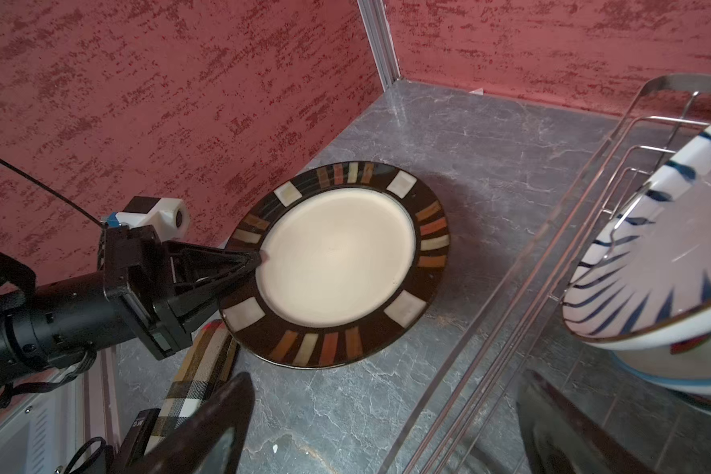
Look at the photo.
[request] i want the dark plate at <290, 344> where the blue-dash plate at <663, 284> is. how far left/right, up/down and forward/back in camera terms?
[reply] right: 0.238 m, then up: 0.054 m, then back: 0.054 m
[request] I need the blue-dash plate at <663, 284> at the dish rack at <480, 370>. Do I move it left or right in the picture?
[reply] left
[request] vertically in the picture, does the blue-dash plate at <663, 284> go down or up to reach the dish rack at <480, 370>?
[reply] down
